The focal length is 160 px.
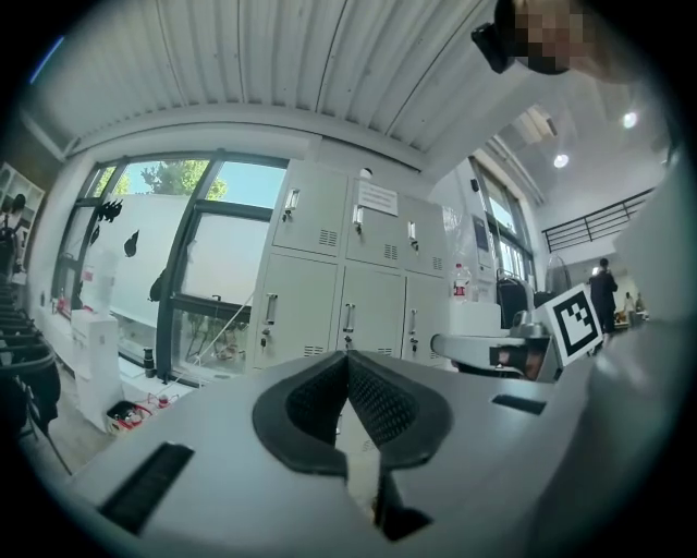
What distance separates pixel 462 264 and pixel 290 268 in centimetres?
103.3

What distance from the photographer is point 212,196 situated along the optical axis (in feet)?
3.887

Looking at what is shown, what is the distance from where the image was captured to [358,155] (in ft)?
4.473

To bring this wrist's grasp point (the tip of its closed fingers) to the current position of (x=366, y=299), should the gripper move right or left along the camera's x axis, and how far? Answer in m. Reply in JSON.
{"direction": "right", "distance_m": 0.073}

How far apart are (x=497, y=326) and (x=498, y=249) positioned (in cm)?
258.9

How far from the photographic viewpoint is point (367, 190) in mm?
750

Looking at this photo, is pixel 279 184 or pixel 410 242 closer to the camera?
pixel 410 242

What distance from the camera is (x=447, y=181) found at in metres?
1.737

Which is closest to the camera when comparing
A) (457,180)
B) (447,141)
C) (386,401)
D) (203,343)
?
(386,401)

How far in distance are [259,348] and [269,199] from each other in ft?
4.329

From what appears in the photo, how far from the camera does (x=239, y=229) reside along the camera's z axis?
1207 mm

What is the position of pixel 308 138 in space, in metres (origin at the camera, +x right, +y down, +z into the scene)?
(-0.338, -1.225, 1.211)

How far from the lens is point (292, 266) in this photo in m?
0.591

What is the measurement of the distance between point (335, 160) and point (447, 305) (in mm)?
1413

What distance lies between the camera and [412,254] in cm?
76.4

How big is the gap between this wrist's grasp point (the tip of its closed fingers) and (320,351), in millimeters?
520

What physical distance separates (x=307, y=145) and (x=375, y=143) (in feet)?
2.083

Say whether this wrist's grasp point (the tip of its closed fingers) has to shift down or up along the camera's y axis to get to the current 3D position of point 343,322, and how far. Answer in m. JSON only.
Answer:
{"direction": "down", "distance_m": 0.125}

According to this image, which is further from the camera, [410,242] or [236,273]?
[236,273]

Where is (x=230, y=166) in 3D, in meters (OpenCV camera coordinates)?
(-1.178, -1.109, 1.284)

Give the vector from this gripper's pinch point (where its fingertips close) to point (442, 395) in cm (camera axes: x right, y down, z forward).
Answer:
(3.3, -0.3, -5.6)

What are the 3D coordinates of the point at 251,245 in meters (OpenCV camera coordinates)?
(-0.774, -0.239, 1.218)

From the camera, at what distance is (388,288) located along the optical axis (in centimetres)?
69.3

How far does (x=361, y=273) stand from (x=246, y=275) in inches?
38.40

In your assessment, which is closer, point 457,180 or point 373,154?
point 373,154

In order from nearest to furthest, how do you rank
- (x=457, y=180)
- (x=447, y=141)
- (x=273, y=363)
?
1. (x=273, y=363)
2. (x=447, y=141)
3. (x=457, y=180)

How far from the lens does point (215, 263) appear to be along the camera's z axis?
1103 millimetres
